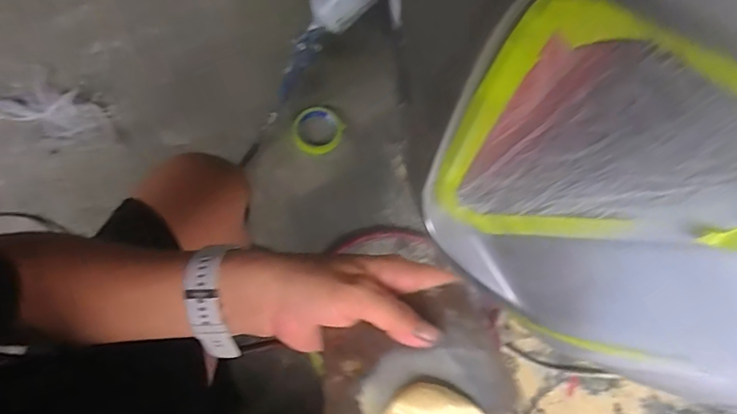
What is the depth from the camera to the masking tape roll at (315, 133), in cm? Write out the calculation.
Opposite edges: (291, 128), (345, 128)
Real span across the view: about 10.6 cm
Span in pixels = 345 - 291 = 54 px
Focal length: about 490 px
Distance from the camera = focal length * real span / span in pixels = 490 * 10.6 / 54 = 96.2 cm
